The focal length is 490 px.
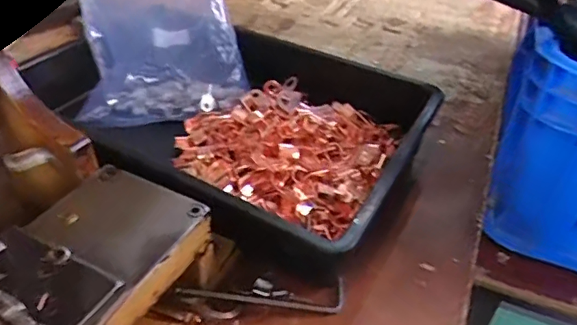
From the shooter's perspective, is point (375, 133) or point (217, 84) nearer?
point (375, 133)

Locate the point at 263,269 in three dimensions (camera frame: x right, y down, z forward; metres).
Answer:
(-0.019, 0.083, 0.379)

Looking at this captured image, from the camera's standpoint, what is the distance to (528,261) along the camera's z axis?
0.458 meters

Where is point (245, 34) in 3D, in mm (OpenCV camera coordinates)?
(-48, -144, 552)

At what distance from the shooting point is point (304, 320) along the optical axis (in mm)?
343

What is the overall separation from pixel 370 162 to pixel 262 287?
147mm

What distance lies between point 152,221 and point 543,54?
1.055 ft

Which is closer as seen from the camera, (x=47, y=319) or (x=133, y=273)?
(x=47, y=319)

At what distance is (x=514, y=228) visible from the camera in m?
0.471

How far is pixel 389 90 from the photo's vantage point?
0.483 m

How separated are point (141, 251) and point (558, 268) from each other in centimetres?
37.3

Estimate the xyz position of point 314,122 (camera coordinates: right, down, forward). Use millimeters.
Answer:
(25, -38, 469)

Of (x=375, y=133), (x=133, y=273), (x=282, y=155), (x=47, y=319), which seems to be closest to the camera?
(x=47, y=319)

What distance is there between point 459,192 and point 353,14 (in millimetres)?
433

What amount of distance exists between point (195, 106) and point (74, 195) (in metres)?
0.229

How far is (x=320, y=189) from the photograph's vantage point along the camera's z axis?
0.387m

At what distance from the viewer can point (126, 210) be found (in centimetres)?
30.5

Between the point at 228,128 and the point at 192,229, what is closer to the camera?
the point at 192,229

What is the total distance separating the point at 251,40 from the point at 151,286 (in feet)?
1.142

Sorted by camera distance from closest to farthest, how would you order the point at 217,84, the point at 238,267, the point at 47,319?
the point at 47,319 → the point at 238,267 → the point at 217,84

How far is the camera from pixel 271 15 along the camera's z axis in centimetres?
78.5

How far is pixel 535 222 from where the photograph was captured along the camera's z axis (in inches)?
18.04

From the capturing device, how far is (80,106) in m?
0.517
